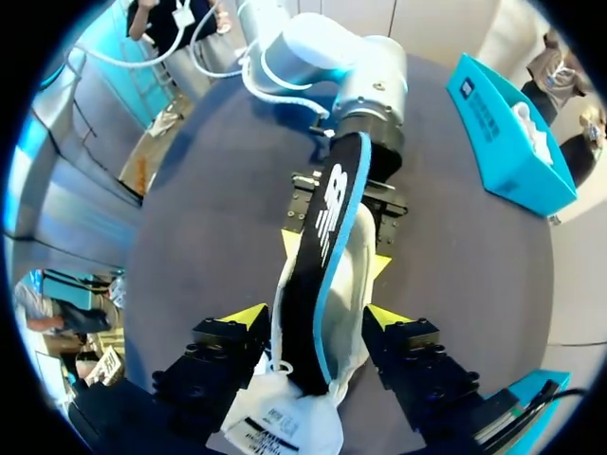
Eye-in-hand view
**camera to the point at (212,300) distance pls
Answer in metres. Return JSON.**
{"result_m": 0.232}

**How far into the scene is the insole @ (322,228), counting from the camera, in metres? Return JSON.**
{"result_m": 0.123}

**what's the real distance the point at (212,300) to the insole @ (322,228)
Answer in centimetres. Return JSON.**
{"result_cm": 20.3}

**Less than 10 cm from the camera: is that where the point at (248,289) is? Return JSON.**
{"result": false}

